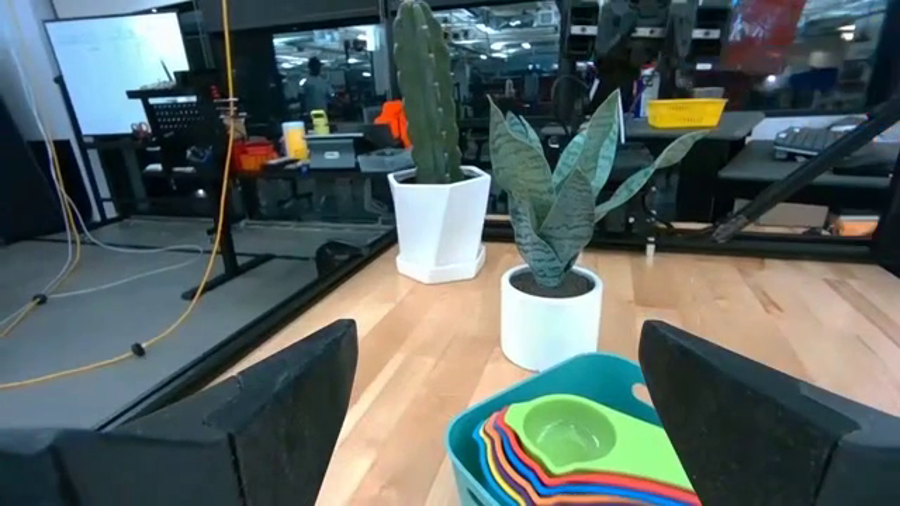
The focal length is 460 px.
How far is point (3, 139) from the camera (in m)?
4.000
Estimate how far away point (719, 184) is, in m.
1.021
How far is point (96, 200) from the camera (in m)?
4.383
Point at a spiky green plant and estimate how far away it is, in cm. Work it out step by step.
Location: (419, 47)
Edges: (403, 95), (452, 87)
Size in the image = sqrt((452 - 403)^2 + (95 - 87)^2) = 50 px
Physical size ≈ 6.4 cm
Distance = focal length * physical size / size in the image = 460 * 6.4 / 50 = 58.9 cm
